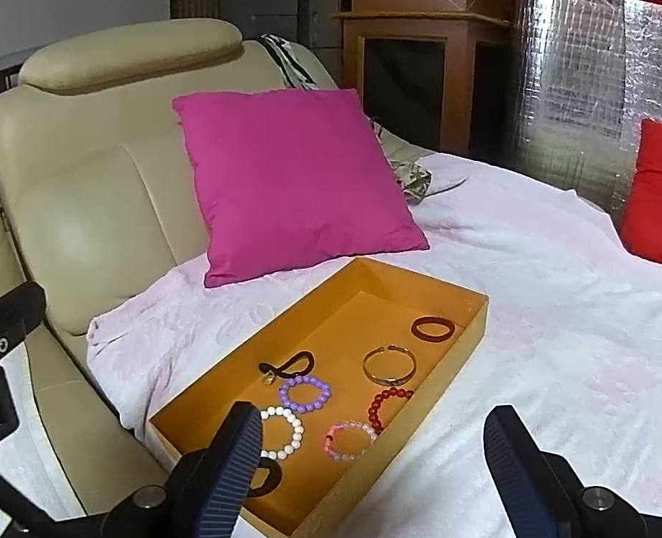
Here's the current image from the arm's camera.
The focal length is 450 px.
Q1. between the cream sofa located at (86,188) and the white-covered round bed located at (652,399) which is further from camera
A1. the cream sofa

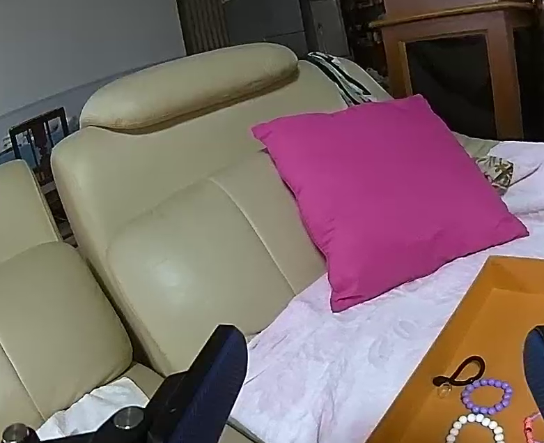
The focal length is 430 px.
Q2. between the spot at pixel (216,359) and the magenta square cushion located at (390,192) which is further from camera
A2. the magenta square cushion located at (390,192)

